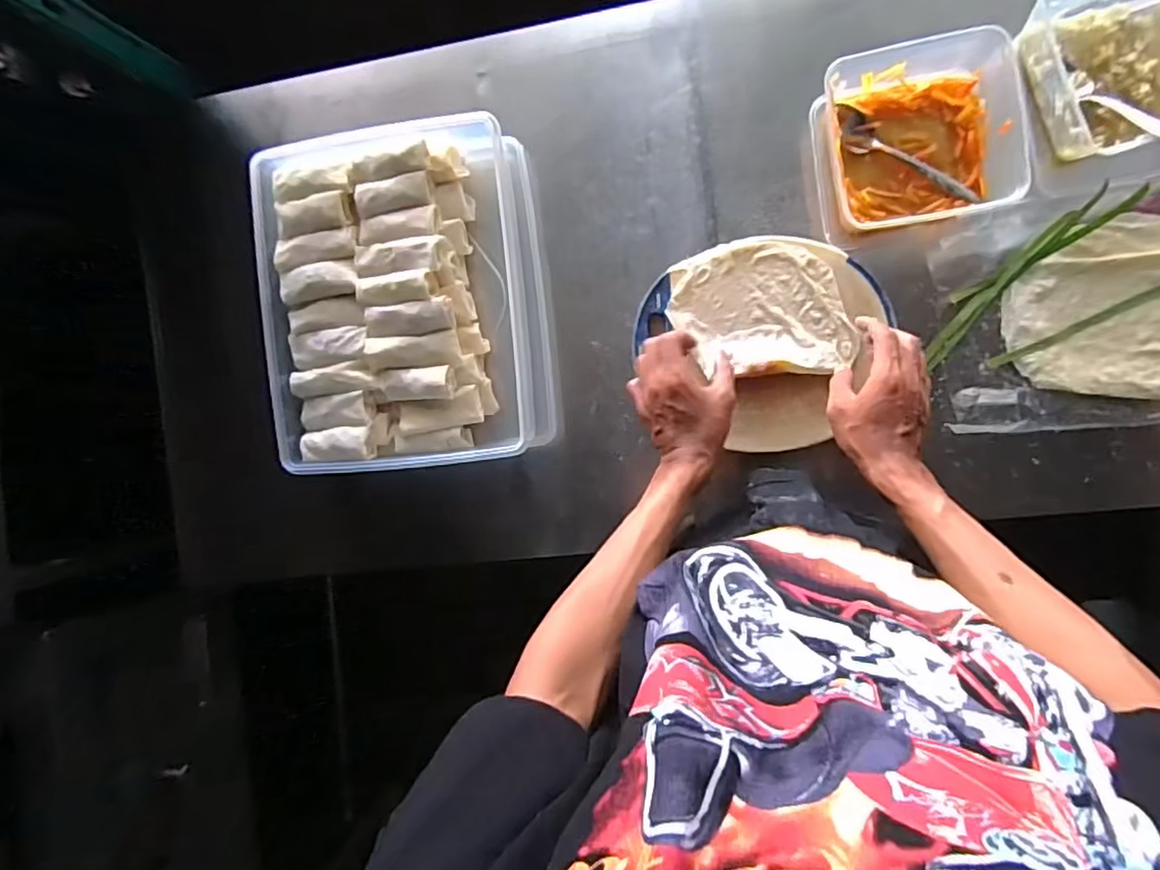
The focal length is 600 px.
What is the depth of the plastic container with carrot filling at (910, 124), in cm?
58.6
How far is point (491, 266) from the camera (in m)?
0.626
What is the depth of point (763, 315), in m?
0.617
